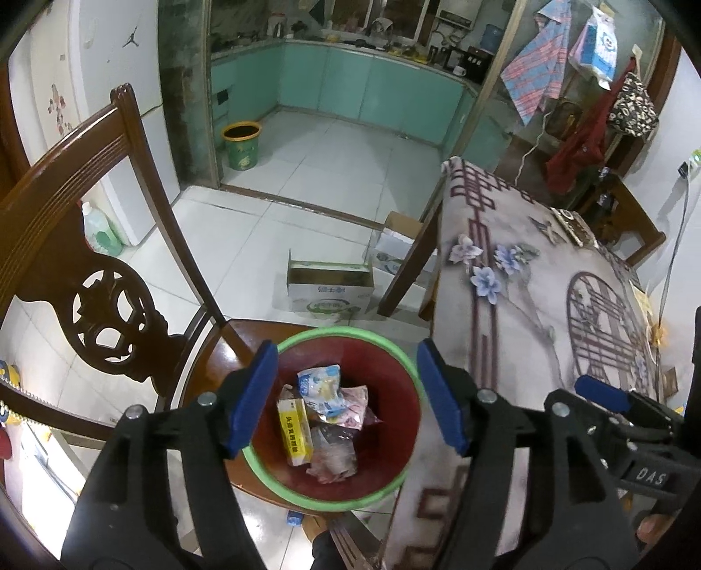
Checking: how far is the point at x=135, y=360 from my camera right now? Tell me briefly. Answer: 321 mm from the camera.
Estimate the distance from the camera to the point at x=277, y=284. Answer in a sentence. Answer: It's roughly 1155 mm from the lens.
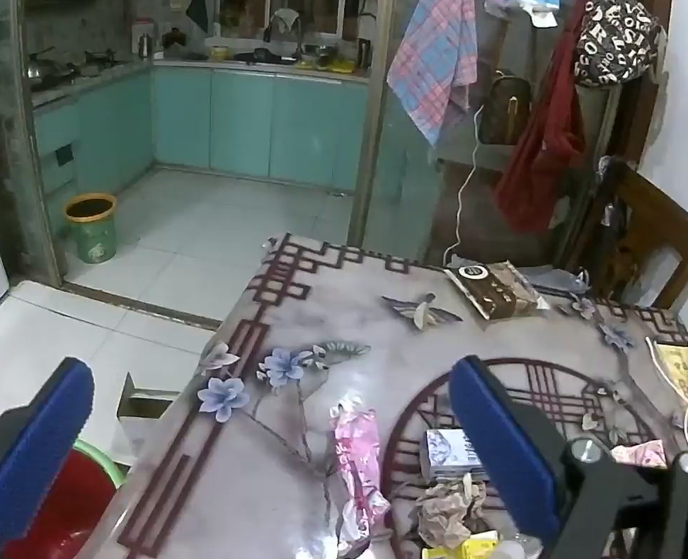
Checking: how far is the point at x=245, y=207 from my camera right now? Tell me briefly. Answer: 2431 mm from the camera.
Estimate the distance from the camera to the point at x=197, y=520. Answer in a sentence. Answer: It's roughly 355 mm from the lens.
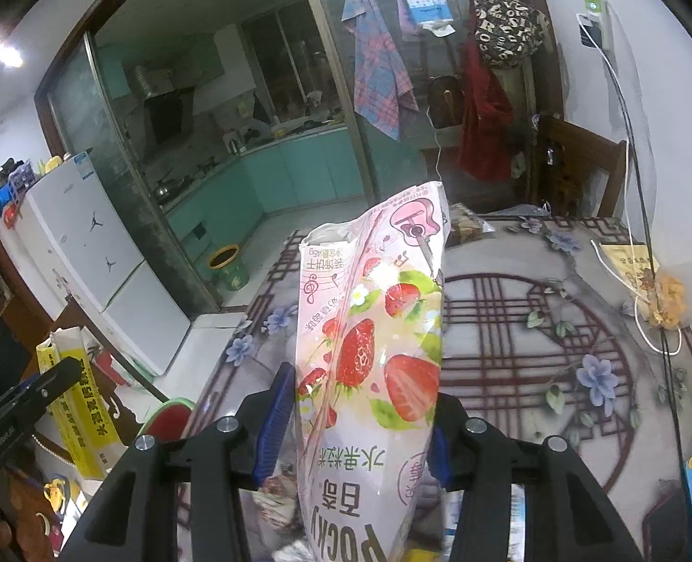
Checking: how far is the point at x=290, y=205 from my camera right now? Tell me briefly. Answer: 2847 mm from the camera.
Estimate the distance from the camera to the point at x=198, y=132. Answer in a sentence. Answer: It's roughly 2538 mm from the lens.
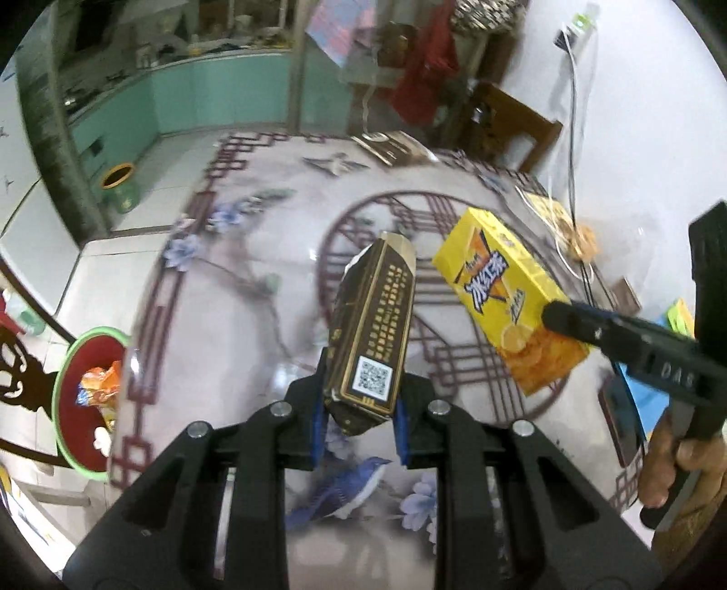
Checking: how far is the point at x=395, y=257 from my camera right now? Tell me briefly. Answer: 122 mm from the camera.
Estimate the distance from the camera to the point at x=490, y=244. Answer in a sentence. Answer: It's roughly 173 mm from the lens.
